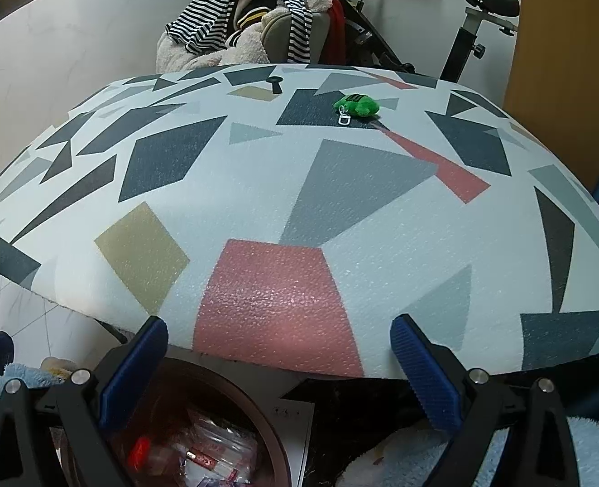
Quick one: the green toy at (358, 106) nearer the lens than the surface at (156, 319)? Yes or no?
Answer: No
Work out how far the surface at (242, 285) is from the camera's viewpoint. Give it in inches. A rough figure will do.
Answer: About 6 in
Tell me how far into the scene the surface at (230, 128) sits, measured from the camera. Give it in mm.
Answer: About 273 mm
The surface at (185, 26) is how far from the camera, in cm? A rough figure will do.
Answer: About 71 cm
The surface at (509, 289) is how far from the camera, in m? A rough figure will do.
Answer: About 0.14 m
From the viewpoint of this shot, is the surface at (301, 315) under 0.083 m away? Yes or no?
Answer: No
